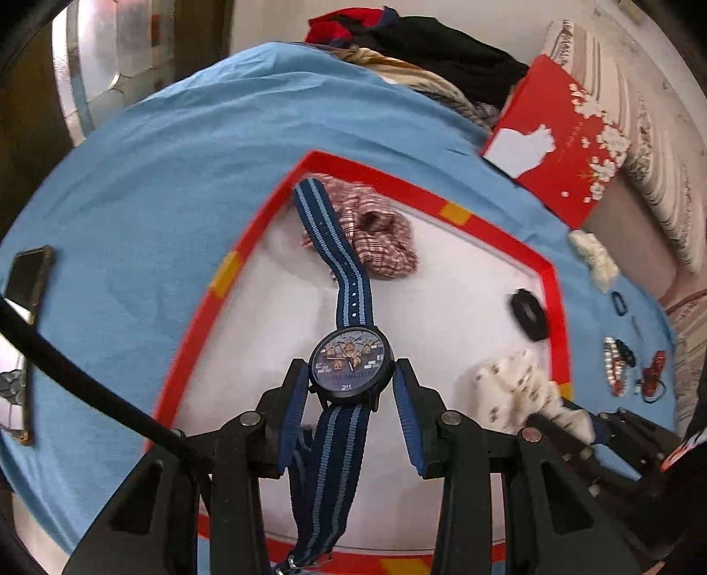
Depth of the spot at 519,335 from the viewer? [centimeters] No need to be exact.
That's 20 cm.
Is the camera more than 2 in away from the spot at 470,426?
yes
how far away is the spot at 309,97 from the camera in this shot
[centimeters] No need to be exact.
Around 30 cm.
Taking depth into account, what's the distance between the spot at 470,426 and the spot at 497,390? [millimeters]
~95 mm
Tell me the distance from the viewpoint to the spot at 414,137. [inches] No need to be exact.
12 in.
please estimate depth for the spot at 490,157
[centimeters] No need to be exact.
I'd estimate 35 cm.
